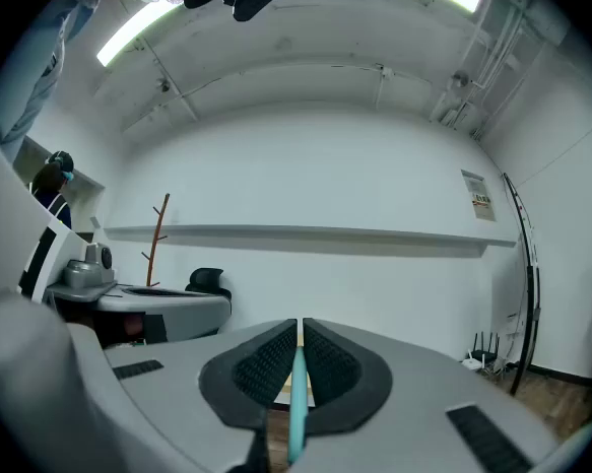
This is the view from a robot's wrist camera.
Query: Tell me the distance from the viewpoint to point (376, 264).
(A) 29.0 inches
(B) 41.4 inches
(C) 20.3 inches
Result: (A)
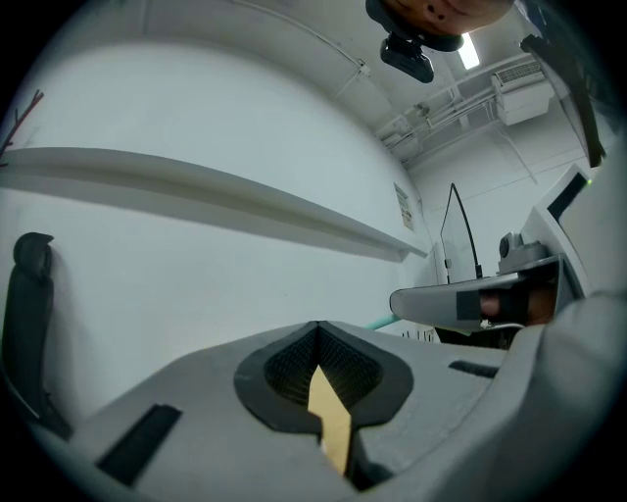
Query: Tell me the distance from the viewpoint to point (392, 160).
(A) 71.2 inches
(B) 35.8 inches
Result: (A)
